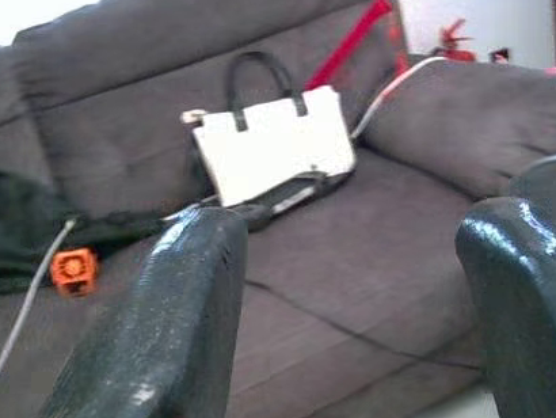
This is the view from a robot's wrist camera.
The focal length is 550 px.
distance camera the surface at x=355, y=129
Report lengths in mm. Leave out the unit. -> 1238
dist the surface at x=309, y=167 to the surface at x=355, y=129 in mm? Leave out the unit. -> 227
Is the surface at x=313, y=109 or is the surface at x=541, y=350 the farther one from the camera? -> surface at x=313, y=109
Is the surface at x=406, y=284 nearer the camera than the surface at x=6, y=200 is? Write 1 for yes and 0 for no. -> 1
